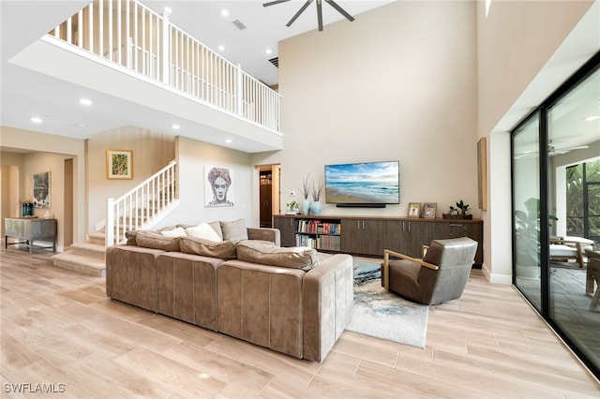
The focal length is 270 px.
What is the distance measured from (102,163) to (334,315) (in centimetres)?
651

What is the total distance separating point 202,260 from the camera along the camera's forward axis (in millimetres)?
2506

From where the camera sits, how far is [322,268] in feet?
7.09

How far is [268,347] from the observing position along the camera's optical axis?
7.07 feet

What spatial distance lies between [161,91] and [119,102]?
597 millimetres

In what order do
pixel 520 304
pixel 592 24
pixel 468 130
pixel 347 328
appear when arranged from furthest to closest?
pixel 468 130
pixel 520 304
pixel 347 328
pixel 592 24

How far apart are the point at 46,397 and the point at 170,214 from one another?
155 inches

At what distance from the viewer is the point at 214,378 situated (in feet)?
6.03

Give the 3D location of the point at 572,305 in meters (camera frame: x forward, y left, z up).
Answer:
(2.27, -2.30, -0.90)

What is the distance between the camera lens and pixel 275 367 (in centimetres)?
196

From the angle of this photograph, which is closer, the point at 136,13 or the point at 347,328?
the point at 347,328

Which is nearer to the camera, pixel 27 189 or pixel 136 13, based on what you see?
pixel 136 13

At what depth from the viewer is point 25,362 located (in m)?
2.02

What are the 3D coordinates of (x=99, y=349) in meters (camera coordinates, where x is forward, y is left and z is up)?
(2.19, 1.63, -1.23)

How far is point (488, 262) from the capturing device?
4.05 m

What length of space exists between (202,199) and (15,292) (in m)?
3.23

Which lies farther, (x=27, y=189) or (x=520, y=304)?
(x=27, y=189)

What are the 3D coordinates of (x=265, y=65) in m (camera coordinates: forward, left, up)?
(8.13, 1.03, 4.07)

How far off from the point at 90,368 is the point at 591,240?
376 cm

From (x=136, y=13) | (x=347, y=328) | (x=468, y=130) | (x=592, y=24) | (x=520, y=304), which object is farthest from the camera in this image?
(x=468, y=130)

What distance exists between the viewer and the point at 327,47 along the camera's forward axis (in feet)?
20.9

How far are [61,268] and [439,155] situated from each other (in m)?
7.34

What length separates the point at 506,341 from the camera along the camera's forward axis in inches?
90.4
